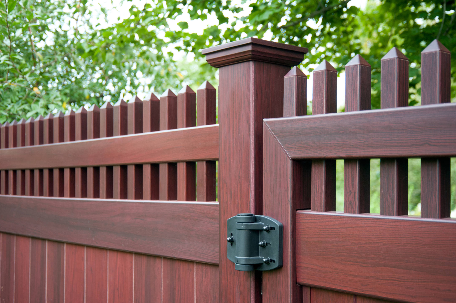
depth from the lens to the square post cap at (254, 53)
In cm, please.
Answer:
126.7 centimetres from the camera.
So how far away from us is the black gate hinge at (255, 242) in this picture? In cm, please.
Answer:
The depth is 124.4 centimetres.
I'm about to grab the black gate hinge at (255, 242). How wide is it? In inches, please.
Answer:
I'd put it at 5.0 inches.
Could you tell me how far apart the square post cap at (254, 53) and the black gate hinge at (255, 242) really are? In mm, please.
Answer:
I get 404 millimetres.
